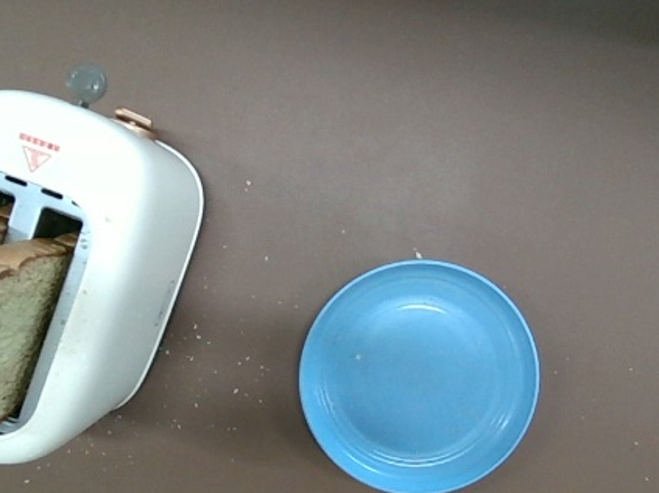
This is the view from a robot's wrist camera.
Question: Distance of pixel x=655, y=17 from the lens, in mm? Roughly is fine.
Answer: 514

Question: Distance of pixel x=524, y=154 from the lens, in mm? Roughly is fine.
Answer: 513

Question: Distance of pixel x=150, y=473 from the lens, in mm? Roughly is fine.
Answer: 513

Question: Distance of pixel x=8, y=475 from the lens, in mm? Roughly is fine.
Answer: 512

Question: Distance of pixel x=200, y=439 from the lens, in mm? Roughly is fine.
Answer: 513

